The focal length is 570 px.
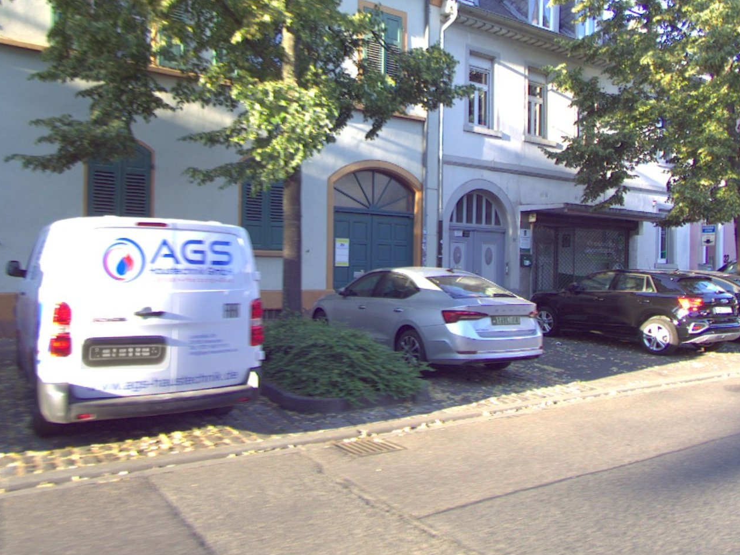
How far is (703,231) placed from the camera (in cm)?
2233

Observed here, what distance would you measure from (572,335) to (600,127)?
17.0ft

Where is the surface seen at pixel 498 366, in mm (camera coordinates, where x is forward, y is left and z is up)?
(8522, -1854, -1243)

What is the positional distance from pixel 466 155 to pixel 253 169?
900 cm

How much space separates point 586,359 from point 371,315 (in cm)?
353

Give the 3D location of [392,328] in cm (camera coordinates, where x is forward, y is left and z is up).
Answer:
(837, -31, -71)

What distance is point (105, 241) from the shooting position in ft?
14.2

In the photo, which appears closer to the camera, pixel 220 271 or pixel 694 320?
pixel 220 271

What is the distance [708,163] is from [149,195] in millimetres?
13343

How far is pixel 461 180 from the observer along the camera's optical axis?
1620 cm

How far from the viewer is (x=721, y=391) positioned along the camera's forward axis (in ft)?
24.8

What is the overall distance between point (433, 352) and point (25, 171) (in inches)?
316

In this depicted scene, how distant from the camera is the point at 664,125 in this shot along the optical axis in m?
15.3

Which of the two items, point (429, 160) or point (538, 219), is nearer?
point (429, 160)

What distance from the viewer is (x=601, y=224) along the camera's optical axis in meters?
20.1

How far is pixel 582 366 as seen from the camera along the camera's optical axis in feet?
29.1

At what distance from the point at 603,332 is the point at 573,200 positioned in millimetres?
4950

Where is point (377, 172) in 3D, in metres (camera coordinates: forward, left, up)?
(17.25, -0.20, 3.05)

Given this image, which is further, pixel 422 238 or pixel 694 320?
pixel 422 238

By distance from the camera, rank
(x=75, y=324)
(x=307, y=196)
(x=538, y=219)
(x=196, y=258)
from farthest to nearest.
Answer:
(x=538, y=219) → (x=307, y=196) → (x=196, y=258) → (x=75, y=324)

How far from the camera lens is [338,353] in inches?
261

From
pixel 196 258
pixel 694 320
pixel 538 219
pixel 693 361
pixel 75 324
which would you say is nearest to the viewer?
pixel 75 324

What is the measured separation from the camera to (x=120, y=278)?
14.2 feet
